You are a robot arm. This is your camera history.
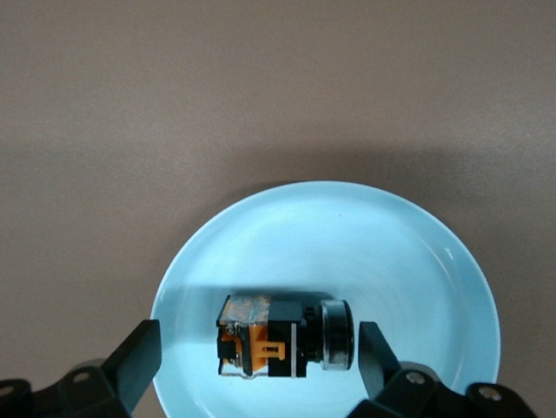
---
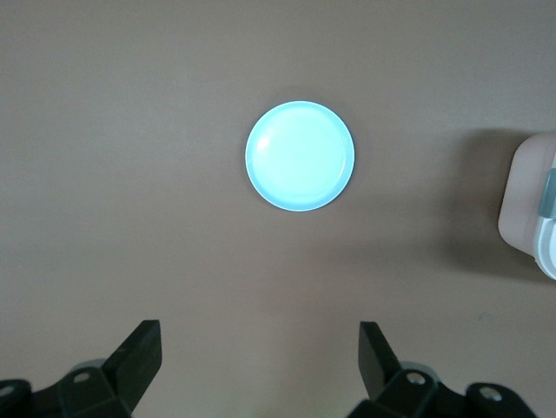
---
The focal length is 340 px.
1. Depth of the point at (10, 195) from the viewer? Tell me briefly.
62.3 cm or so.
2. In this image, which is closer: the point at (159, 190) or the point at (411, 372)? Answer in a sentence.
The point at (411, 372) sits closer.
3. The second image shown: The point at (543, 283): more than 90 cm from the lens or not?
Nope
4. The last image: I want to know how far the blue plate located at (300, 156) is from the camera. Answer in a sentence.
That's 58.3 cm.
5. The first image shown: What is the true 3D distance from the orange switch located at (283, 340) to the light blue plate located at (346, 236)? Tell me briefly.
Just about 6.1 cm.
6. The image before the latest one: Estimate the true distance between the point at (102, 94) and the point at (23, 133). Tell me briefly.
5.0 cm
